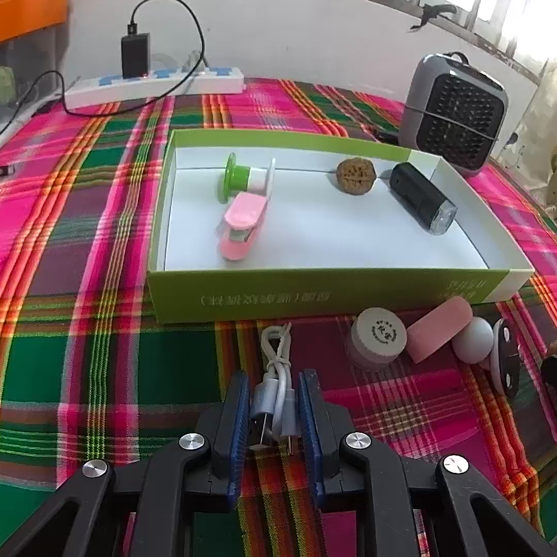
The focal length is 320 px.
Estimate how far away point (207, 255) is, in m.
0.175
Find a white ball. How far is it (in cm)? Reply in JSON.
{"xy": [473, 341], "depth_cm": 14.5}
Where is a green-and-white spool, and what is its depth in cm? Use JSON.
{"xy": [247, 178], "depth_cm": 18.9}
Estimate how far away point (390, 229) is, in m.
0.217
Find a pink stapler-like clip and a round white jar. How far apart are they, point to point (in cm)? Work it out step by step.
Pink stapler-like clip: at (244, 225), depth: about 15.6 cm
Round white jar: at (378, 337), depth: about 13.8 cm
Gap in the image plane: about 8.1 cm
Depth gap = 15.6 - 13.8 = 1.8 cm
Straight-line distance = sqrt(gap in the image plane^2 + depth gap^2) = sqrt(8.1^2 + 1.8^2) = 8.3 cm
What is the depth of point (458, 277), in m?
0.151
